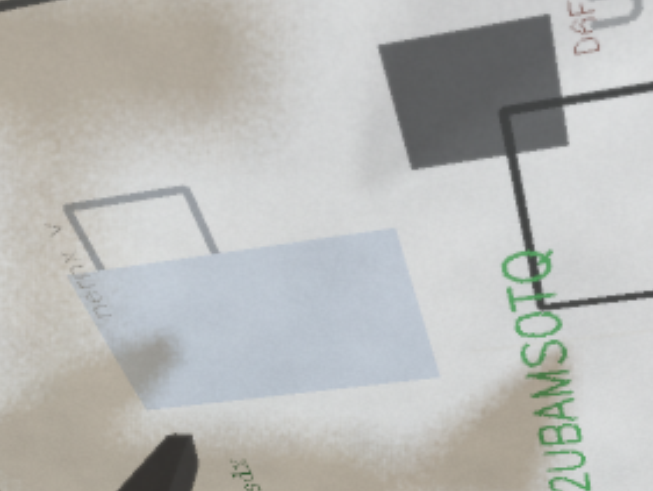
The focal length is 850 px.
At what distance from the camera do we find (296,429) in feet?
0.67

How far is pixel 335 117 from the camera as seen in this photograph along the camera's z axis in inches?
5.97

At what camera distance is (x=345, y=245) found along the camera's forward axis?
0.553 ft

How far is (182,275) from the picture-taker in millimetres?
180

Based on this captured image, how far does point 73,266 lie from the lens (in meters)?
0.18

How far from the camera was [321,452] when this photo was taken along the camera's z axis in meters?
0.21

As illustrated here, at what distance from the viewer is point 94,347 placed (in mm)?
197
